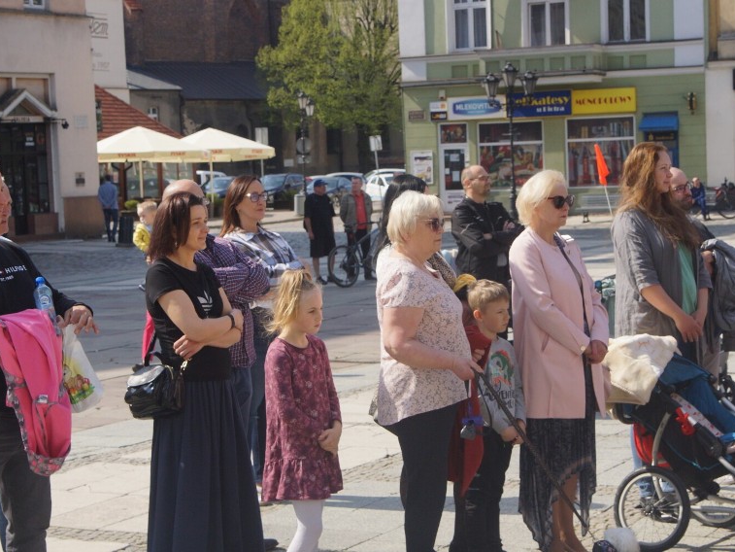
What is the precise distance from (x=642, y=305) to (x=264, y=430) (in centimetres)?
240

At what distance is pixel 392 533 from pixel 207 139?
85.4ft

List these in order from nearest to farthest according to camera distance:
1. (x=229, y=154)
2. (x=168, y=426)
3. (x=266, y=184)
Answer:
(x=168, y=426), (x=229, y=154), (x=266, y=184)

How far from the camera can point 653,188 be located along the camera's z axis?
251 inches

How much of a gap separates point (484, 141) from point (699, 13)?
743 cm

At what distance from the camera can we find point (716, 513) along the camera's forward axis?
6031mm

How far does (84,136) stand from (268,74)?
29.7 metres

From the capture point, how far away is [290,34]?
5859 centimetres

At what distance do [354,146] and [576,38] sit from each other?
33.4 m

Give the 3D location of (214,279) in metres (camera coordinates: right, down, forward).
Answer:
(-0.65, 0.01, 5.16)

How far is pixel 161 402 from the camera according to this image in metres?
4.82

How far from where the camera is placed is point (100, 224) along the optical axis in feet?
113

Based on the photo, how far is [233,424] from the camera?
16.6 feet

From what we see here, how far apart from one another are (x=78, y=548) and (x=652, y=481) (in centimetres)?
299

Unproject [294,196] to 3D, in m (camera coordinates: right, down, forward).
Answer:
(-2.69, -2.92, 44.64)

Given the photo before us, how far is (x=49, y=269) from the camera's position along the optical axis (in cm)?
2549

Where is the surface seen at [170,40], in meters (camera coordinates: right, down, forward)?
(-11.00, -13.15, 67.54)

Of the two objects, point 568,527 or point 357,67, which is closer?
point 568,527

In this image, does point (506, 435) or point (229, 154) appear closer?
point (506, 435)

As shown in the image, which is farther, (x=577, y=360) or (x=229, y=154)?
(x=229, y=154)

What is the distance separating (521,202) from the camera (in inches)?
226

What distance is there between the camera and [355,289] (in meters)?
19.8

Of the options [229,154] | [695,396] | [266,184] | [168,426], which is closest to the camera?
[168,426]
